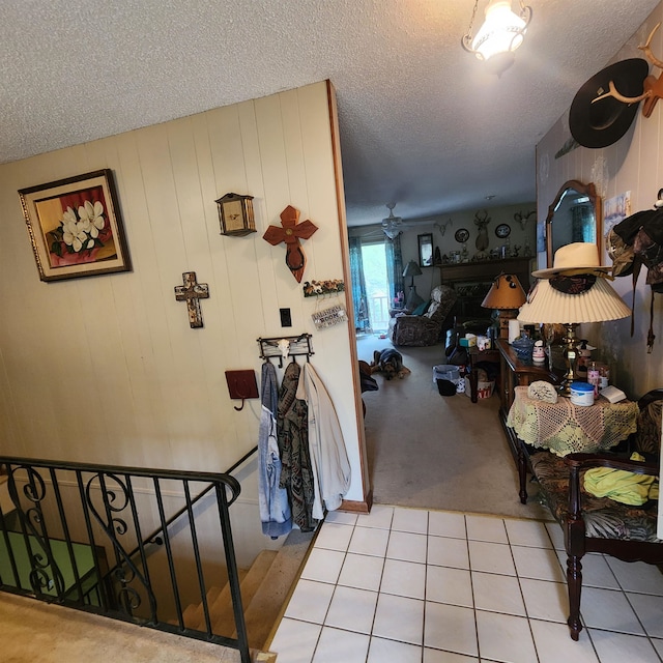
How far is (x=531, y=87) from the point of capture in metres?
2.02

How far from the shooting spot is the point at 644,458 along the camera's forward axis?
138 cm

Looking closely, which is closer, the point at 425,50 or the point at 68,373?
the point at 425,50

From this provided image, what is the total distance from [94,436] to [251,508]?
1.33 meters

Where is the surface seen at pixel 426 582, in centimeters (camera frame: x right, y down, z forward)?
(44, 117, 156)

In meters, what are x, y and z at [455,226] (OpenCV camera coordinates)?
(2.53, -2.15, 6.87)

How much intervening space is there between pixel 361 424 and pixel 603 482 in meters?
1.15

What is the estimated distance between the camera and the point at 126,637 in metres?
1.38

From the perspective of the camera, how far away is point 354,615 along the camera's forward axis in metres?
1.44

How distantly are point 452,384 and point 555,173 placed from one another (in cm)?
220

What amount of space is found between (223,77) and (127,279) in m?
1.35

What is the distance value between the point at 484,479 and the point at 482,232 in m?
5.61

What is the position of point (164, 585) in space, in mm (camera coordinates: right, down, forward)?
(-1352, 2055, 2711)

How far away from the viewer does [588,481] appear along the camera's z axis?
135 cm

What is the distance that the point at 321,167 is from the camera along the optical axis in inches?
70.3

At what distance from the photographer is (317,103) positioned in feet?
5.73

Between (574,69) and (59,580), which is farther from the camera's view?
(574,69)

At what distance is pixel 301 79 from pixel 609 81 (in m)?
1.44

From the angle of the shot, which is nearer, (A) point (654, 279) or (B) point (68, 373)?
(A) point (654, 279)

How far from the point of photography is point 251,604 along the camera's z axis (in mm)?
1648

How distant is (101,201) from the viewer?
7.05 ft

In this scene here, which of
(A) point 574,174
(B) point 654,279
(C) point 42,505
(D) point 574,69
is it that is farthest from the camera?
(C) point 42,505

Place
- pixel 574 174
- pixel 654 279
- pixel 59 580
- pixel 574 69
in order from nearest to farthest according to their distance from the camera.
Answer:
pixel 654 279
pixel 59 580
pixel 574 69
pixel 574 174
